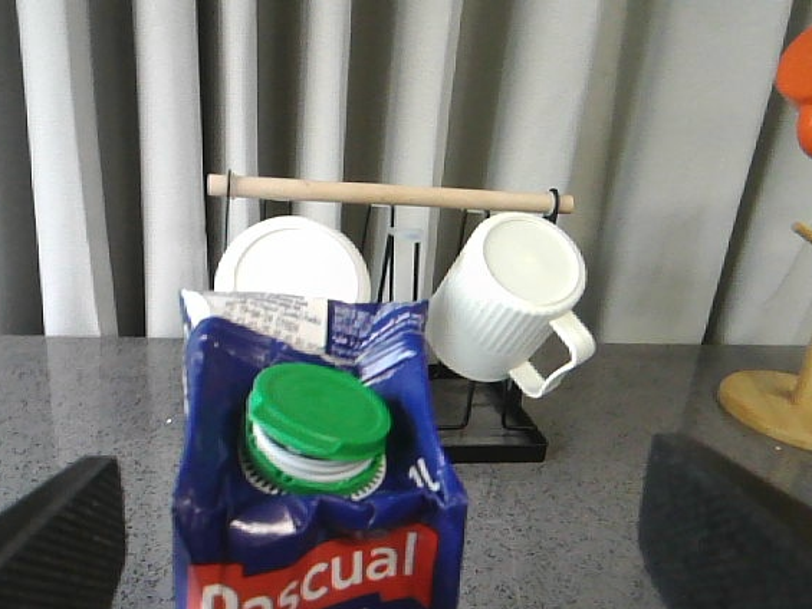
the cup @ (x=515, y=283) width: 0.099 m
